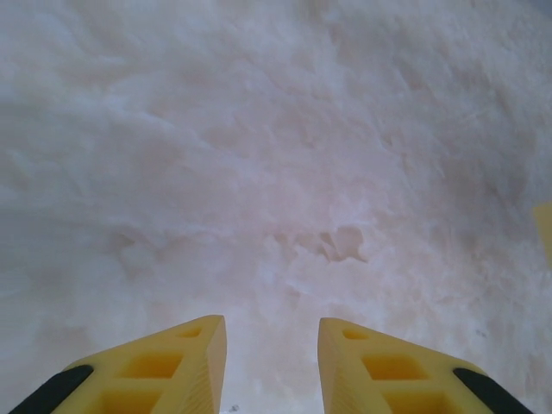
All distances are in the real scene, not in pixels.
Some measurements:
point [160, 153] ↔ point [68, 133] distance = 48 millimeters
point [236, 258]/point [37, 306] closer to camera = Point [37, 306]
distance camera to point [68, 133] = 179 millimeters
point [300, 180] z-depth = 243 millimeters
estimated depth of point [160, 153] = 200 millimeters
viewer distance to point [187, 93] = 217 millimeters
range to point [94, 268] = 170 millimeters
